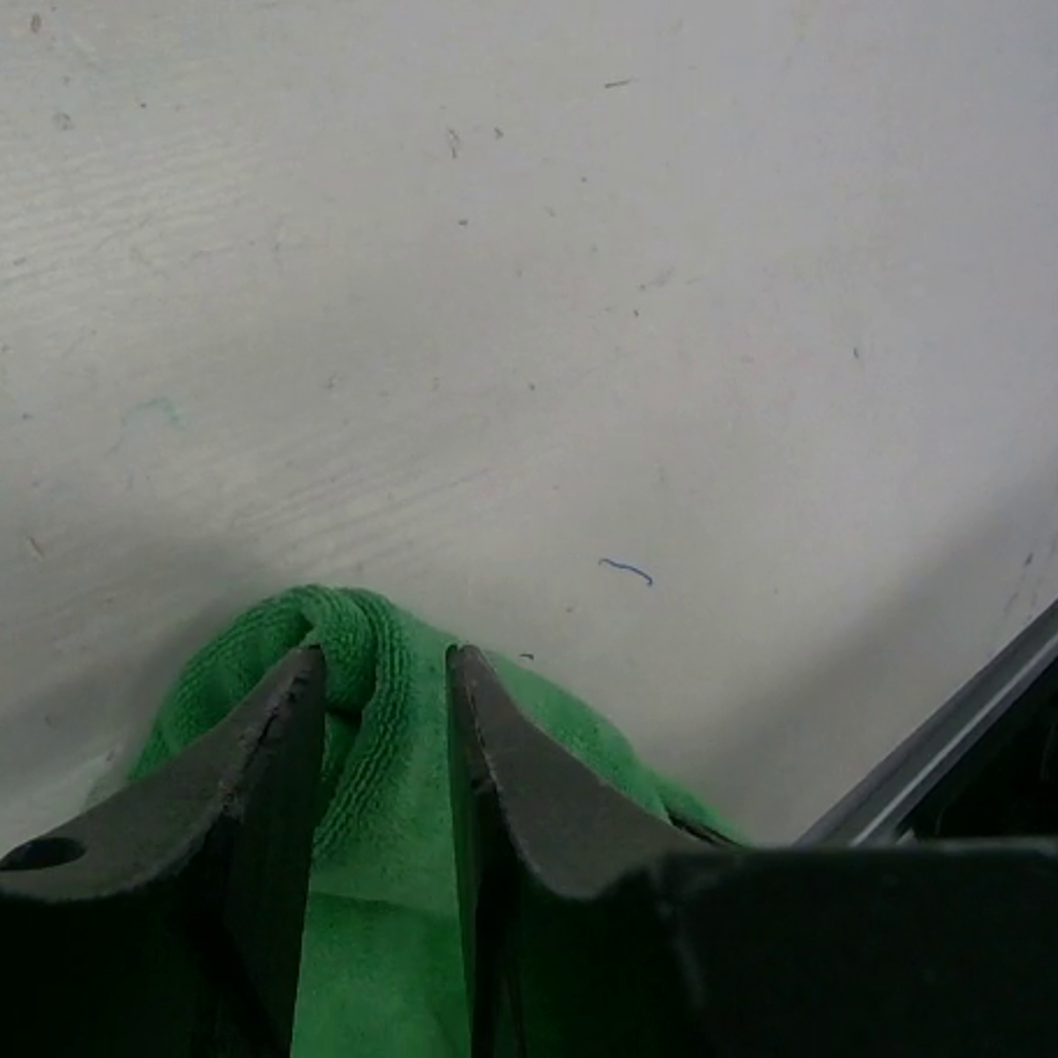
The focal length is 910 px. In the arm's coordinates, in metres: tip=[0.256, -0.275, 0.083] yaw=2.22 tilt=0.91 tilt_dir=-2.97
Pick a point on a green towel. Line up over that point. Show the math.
Green towel: at (383, 959)
Going straight down, the gripper lands at: (313, 627)
Gap right in the picture ≈ 0.031 m
Gap up in the picture ≈ -0.090 m
Picture right, in the arm's axes = (cos(yaw), sin(yaw)) = (cos(2.22), sin(2.22)) = (-0.605, 0.797)
Picture up, in the arm's axes = (-sin(yaw), cos(yaw)) = (-0.797, -0.605)
Move = gap right × picture right + gap up × picture up = 0.031 × (-0.605, 0.797) + (-0.090) × (-0.797, -0.605) = (0.053, 0.079) m
Target = tip + move = (0.256, -0.275) + (0.053, 0.079) = (0.309, -0.196) m
Distance to move = √(0.053² + 0.079²) = 0.095 m
Lined up to begin with (within 0.02 m)? 0.095 ≥ 0.02, so no
